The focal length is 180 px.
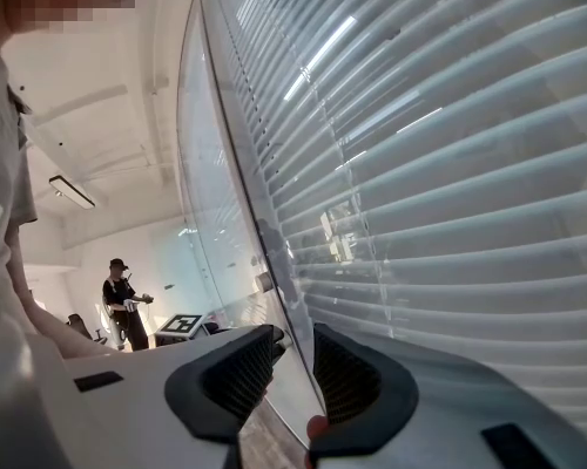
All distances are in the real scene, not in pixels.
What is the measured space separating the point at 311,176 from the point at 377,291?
0.131 m

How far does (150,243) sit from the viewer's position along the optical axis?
3420 millimetres

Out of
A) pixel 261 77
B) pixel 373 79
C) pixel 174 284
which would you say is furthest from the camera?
pixel 174 284

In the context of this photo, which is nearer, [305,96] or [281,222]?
[305,96]

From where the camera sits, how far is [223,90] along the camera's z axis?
0.277 metres

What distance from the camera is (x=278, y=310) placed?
0.281 meters

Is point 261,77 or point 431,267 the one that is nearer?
point 431,267

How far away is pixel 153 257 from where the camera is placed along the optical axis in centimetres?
339.1

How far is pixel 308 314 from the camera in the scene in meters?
0.255

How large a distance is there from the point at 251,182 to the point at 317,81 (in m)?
0.175

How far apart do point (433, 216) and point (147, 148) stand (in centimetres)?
375.6

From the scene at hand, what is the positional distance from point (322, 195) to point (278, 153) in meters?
0.092

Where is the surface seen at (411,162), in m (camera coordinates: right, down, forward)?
(0.077, -0.048, 0.100)

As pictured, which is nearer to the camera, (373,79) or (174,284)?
(373,79)

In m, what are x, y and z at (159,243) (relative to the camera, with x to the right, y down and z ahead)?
(-3.084, 0.191, 3.528)

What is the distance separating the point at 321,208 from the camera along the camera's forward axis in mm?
182

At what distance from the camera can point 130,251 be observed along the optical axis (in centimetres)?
311.3

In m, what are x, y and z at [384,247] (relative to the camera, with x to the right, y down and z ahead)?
(0.073, 0.011, 0.133)

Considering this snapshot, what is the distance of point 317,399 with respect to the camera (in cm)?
26.3

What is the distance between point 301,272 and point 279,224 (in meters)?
0.076

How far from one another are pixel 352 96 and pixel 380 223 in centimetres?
10.4

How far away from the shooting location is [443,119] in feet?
0.245

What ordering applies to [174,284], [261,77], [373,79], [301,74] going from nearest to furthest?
[373,79] → [301,74] → [261,77] → [174,284]
